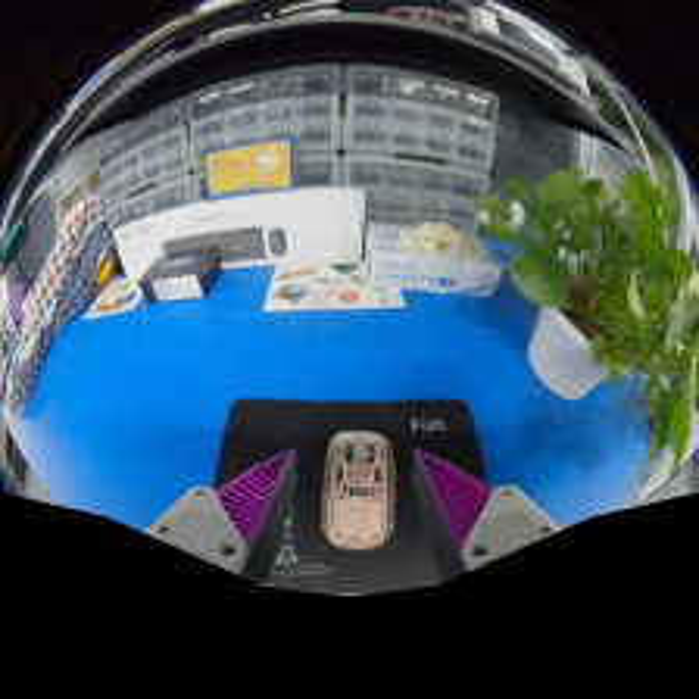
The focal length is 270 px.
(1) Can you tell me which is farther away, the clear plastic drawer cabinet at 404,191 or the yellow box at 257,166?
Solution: The clear plastic drawer cabinet.
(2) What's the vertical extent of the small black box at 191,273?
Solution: 5.6 cm.
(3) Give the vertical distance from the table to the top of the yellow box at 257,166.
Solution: 22.5 cm.
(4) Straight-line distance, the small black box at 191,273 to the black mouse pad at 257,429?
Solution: 28.9 cm.
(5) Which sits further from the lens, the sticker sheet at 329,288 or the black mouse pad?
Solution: The sticker sheet.
